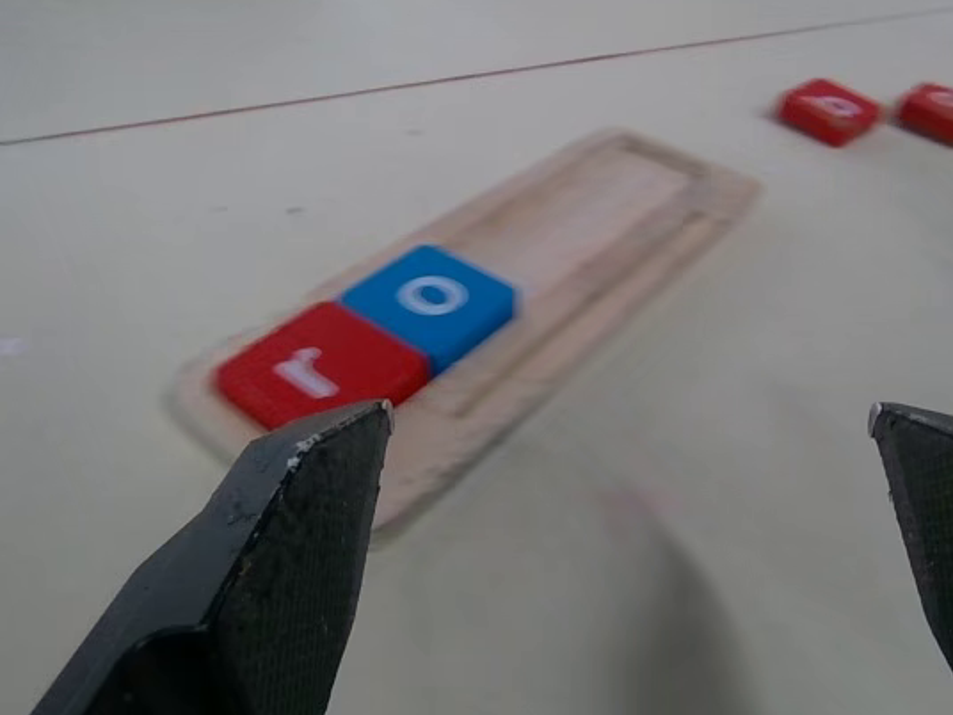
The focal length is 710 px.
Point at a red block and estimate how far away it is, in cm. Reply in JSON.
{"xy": [326, 360], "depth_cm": 13.9}
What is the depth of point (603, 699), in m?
0.106
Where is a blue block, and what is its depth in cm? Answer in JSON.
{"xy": [429, 297], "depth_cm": 15.6}
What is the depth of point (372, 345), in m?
0.143
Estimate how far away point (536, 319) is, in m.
0.167
